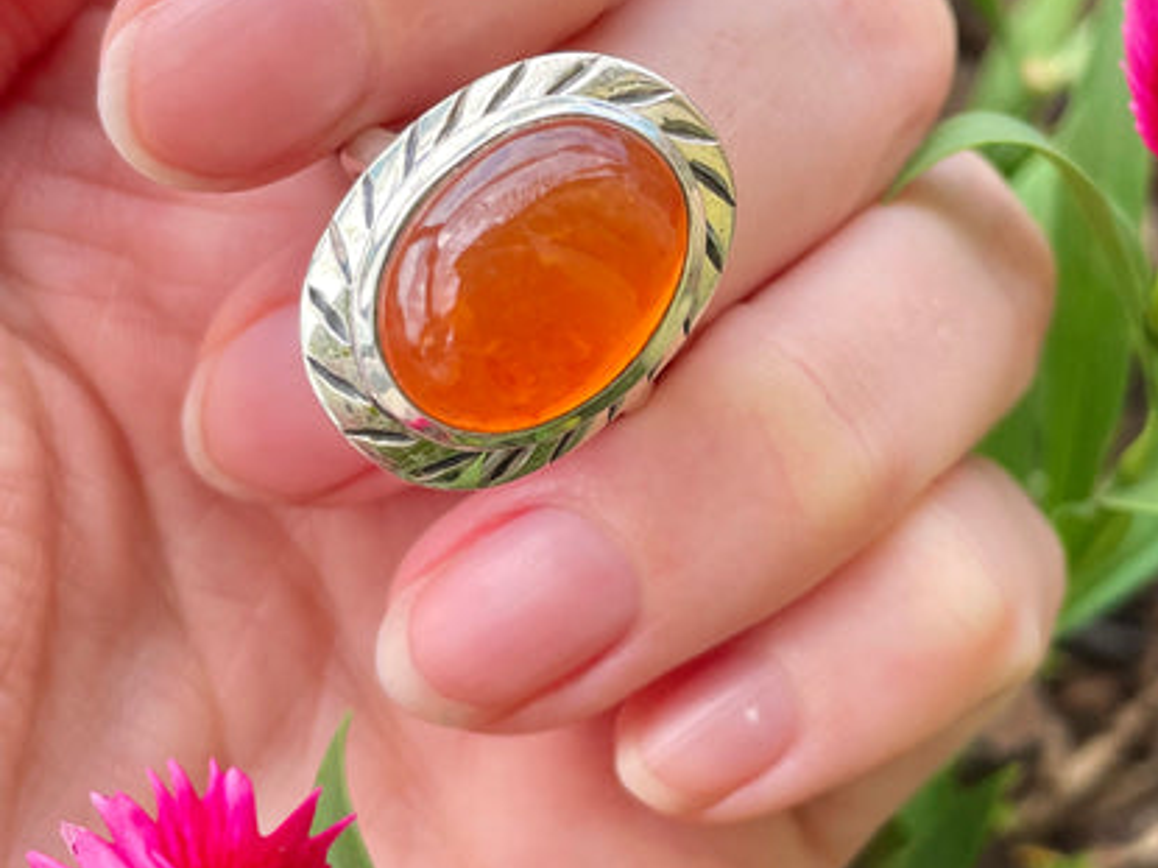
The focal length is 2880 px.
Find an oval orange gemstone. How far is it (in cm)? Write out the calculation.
Location: (531, 274)
Edge pixels: (411, 400), (654, 149)
Span in pixels = √((654 - 411)² + (400 - 149)²) = 349 px
Real span ≈ 2.0 cm
Depth = focal length · real span / span in pixels = 2880 · 2.0 / 349 = 16.5 cm
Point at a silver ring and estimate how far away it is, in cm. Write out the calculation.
Location: (514, 272)
Edge pixels: (347, 439), (687, 104)
Span in pixels = √((687 - 347)² + (439 - 104)²) = 477 px
Real span ≈ 2.7 cm
Depth = focal length · real span / span in pixels = 2880 · 2.7 / 477 = 16.3 cm
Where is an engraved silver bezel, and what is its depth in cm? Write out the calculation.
Location: (400, 199)
Edge pixels: (339, 428), (668, 87)
Span in pixels = √((668 - 339)² + (428 - 87)²) = 474 px
Real span ≈ 2.7 cm
Depth = focal length · real span / span in pixels = 2880 · 2.7 / 474 = 16.4 cm
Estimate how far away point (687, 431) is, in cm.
19.8
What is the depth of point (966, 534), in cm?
20.9
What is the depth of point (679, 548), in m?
0.20
